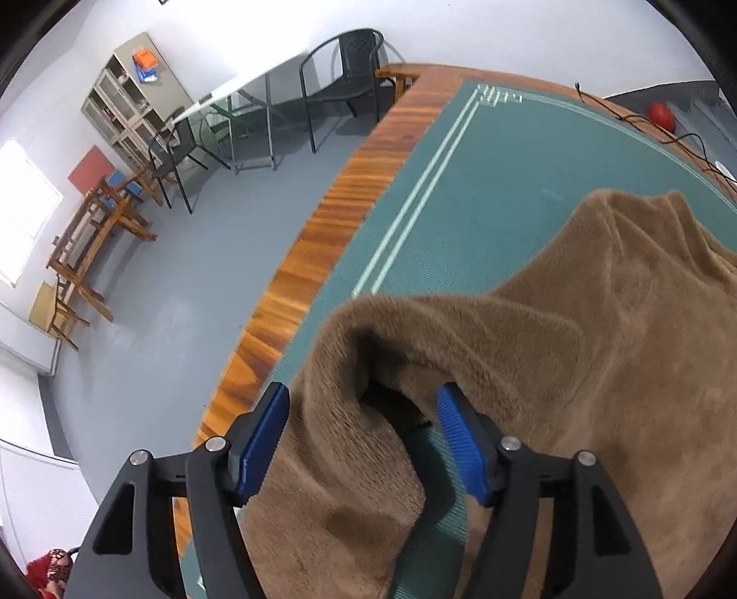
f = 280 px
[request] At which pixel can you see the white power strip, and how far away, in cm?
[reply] I can't answer that: there isn't a white power strip in the photo.
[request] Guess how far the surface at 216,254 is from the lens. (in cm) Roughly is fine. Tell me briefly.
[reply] Looking through the camera, the surface at 216,254 is about 142 centimetres away.
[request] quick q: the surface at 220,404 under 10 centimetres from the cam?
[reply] no
